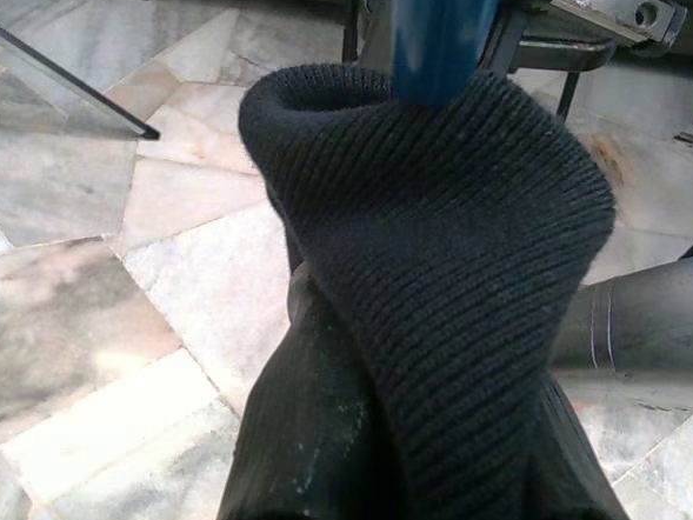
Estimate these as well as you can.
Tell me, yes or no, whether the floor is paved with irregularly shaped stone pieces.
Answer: Yes, it is.
How far is the point near (446, 244) from where the picture was taken?
Answer: The estimated depth of the point near (446, 244) from the camera is 5.8 centimeters.
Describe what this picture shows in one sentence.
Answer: A dark ribbed knit item hangs from a blue object in front of the camera, above a floor of irregular pale stone tiles, with dark gripper-like parts at the bottom edge.
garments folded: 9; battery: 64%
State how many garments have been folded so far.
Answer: 9 garments
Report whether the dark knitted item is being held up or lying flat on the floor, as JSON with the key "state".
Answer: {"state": "held up"}
Compare the depth of the point at (648, 288) and the point at (59, 95). Which is farther?
Answer: Comparing how far the point at (648, 288) and the point at (59, 95) are from the camera, the farther is the point at (59, 95).
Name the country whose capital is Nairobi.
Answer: Kenya
the point at (120, 519) further from lens than the point at (338, 355)
(Y/N)
Answer: Y
